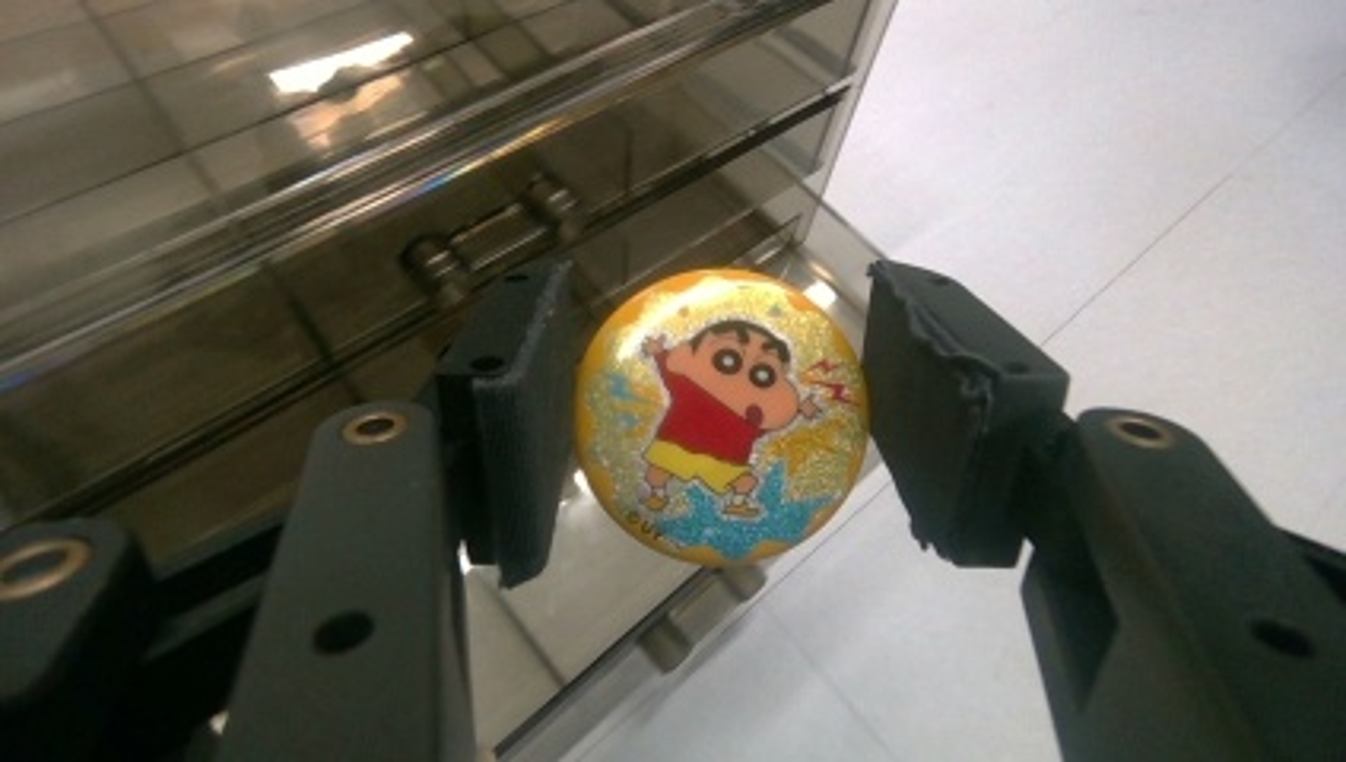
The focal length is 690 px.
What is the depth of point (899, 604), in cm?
18.5
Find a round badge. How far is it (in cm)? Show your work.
Location: (722, 401)
Endpoints: (720, 271), (720, 563)
Apparent size = 563 - 271 = 292 px
Actual size: about 4.0 cm
Distance = focal length * actual size / apparent size = 690 * 4.0 / 292 = 9.5 cm
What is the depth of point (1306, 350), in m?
0.244
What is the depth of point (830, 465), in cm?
9.1
